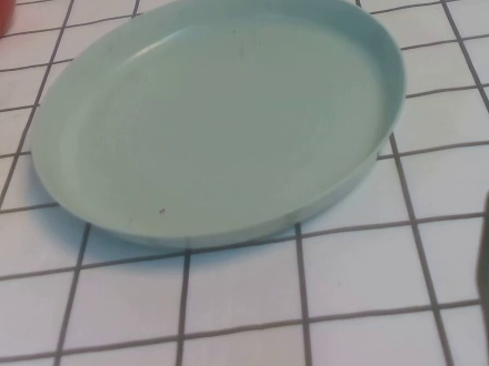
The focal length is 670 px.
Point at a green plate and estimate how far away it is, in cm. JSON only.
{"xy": [222, 117], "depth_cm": 36.9}
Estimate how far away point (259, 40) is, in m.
0.415
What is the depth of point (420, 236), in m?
0.294
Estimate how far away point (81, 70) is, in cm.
39.5
